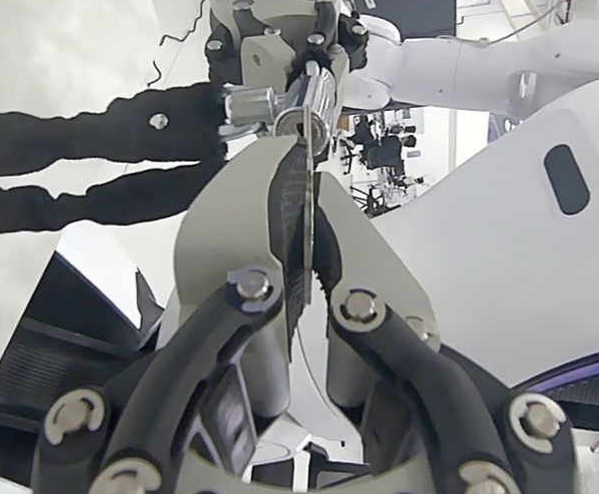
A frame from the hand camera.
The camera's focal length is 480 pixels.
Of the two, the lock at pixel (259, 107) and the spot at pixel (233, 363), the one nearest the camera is the spot at pixel (233, 363).
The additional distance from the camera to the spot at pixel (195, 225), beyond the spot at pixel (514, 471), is 0.040 m.
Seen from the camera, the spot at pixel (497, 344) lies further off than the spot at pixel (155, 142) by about 0.176 m.
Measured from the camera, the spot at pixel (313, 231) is 0.118 m away.
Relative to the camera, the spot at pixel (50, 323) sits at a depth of 0.837 m.
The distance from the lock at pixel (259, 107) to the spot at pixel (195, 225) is 0.077 m.
